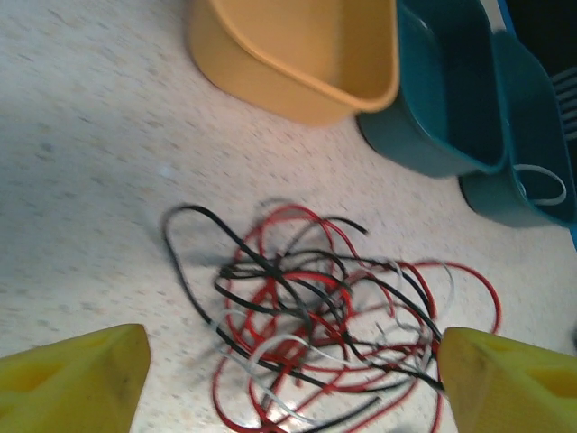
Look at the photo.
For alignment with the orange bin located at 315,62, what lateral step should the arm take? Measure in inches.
0.7 in right, roughly.
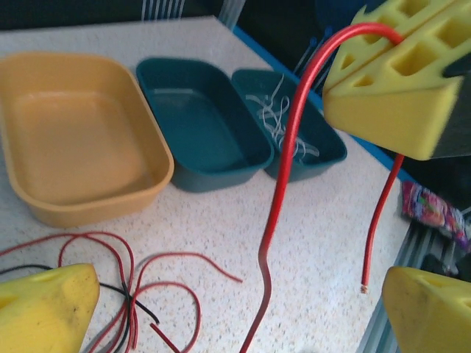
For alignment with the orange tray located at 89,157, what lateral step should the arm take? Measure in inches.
7.9 in left, roughly.
